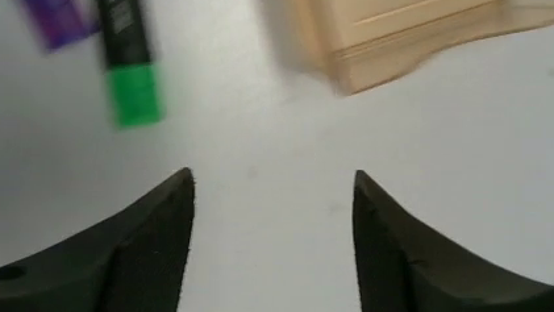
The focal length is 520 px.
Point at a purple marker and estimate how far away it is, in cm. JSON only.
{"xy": [54, 15], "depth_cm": 25.5}
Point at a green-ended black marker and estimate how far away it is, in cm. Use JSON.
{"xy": [128, 52], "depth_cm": 26.7}
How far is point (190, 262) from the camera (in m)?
0.317
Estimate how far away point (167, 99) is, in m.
0.293
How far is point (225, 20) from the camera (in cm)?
29.3
